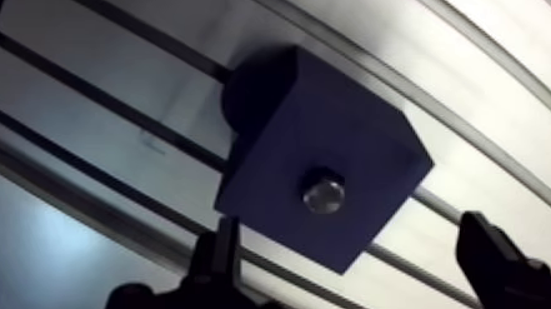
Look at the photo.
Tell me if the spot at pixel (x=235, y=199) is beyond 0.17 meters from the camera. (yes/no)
yes
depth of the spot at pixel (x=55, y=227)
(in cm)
The depth is 30.2 centimeters.
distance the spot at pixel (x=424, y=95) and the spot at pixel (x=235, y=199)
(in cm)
Around 13.4 centimeters, point to point.
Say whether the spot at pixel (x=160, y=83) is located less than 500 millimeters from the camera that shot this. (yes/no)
yes
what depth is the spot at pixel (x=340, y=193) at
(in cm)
The camera is 20.8 centimeters from the spot at pixel (x=340, y=193).
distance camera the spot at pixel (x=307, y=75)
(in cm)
21.2 centimeters from the camera.
